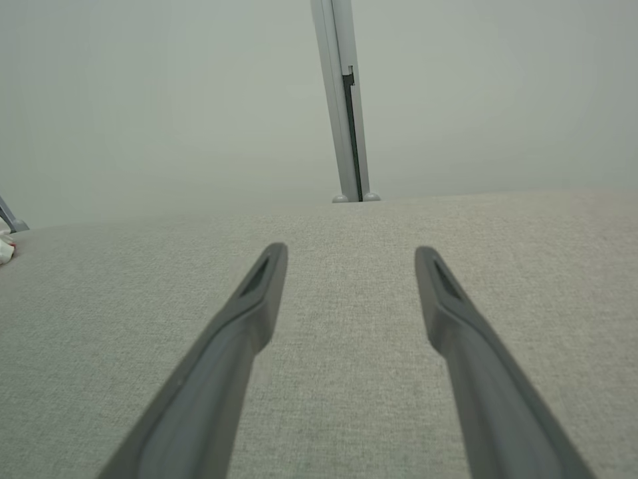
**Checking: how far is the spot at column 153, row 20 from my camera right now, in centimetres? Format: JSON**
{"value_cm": 61.7}

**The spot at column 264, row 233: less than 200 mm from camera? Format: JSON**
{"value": false}

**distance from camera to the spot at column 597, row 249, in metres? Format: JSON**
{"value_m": 0.253}

